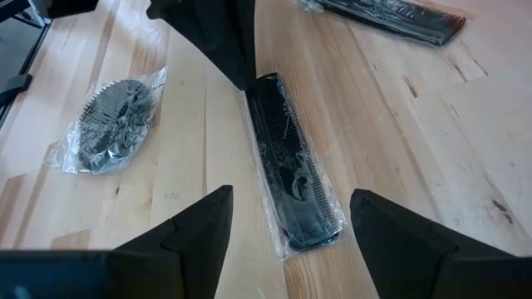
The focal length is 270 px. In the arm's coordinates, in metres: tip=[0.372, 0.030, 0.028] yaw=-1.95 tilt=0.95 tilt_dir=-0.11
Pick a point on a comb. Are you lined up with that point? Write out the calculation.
Comb: at (309, 223)
Going straight down, the gripper lands at: (312, 222)
Gap right in the image ≈ -0.002 m
Gap up in the image ≈ -0.001 m
Image right, in the arm's axes = (cos(yaw), sin(yaw)) = (cos(-1.95), sin(-1.95)) = (-0.370, -0.929)
Image up, in the arm's axes = (-sin(yaw), cos(yaw)) = (0.929, -0.370)
Move = gap right · image right + gap up · image up = -0.002 · (-0.370, -0.929) + (-0.001) · (0.929, -0.370) = (0.000, 0.002) m
Goal = tip + move = (0.372, 0.030) + (0.000, 0.002) = (0.372, 0.032) m
Distance to move = √(0.000² + 0.002²) = 0.002 m
Lined up (within 0.02 m)? 0.002 < 0.02, so yes
